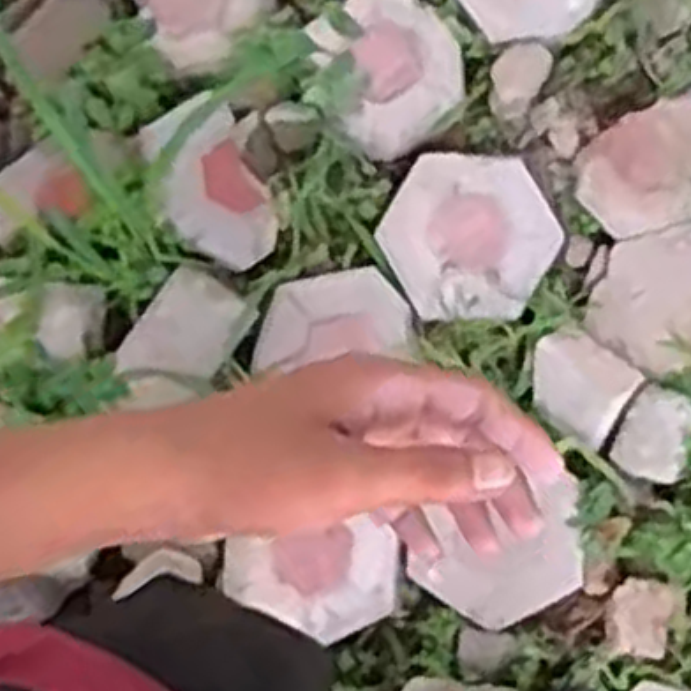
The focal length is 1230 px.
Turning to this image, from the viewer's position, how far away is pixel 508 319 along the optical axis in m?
1.45

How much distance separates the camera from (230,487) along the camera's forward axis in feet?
1.36

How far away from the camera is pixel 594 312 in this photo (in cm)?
144.8

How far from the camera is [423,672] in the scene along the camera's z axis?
1.40 m

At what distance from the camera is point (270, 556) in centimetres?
141.8

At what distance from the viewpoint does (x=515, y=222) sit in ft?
4.83

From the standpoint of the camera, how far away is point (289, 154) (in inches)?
60.19

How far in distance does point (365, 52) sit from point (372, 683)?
761 millimetres

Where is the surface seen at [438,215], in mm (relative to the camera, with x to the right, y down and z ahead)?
(114, -157, 1490)

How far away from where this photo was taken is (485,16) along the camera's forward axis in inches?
60.13

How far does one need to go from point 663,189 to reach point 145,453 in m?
1.15

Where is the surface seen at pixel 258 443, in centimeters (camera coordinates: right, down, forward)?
(-2.8, 3.3, 41.4)

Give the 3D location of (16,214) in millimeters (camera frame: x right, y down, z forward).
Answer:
(-389, -157, 1536)

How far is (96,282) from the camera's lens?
1.48 m
